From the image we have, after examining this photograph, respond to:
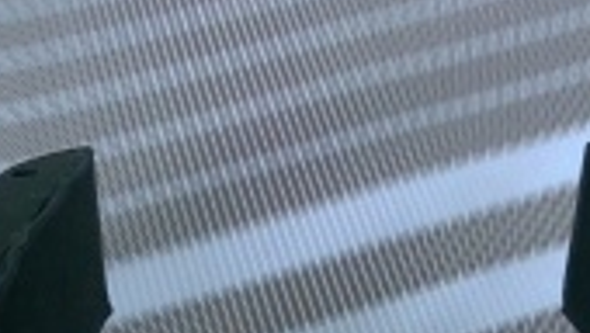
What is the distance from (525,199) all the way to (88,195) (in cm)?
9.0

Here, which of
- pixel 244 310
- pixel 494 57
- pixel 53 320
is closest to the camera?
pixel 53 320

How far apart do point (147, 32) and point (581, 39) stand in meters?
0.10

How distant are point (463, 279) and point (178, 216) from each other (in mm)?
57

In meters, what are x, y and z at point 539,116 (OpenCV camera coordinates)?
(0.052, -0.010, 0.160)

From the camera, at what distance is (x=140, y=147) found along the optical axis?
0.15m

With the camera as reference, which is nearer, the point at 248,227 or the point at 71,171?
the point at 71,171

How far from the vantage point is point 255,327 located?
13.9 centimetres

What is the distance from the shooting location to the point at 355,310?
141 mm

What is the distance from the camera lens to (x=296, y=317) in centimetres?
14.0

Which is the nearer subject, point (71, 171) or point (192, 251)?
point (71, 171)

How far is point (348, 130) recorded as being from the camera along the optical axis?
0.16 meters

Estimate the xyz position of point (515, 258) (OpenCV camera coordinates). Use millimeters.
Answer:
(43, 18, 147)

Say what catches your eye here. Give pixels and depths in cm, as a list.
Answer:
- mats (289, 74): 16.1 cm

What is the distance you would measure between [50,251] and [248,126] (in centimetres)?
7.3

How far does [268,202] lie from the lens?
0.15 m

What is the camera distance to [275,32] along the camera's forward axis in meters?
0.17

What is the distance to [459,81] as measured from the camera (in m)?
0.16
